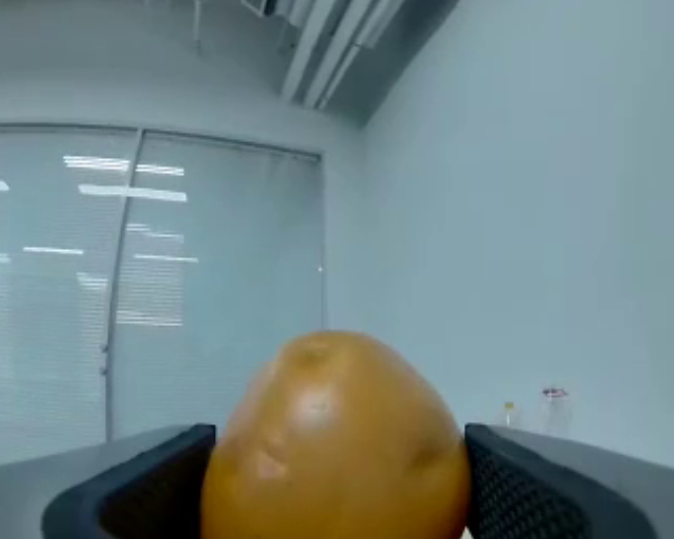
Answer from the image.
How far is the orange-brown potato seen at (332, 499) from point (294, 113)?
2356 millimeters
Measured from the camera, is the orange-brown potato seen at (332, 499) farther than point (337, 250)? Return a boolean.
false
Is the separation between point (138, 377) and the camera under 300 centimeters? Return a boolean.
true
